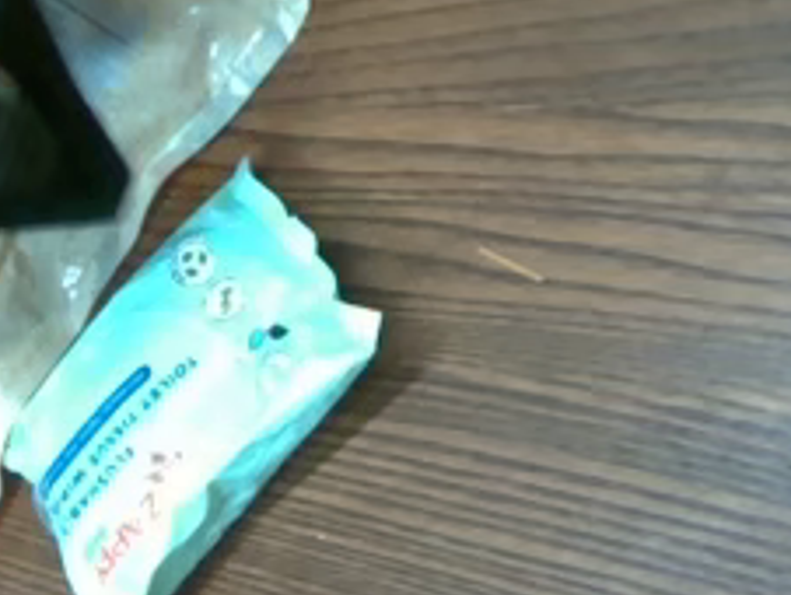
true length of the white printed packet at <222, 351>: 108 mm
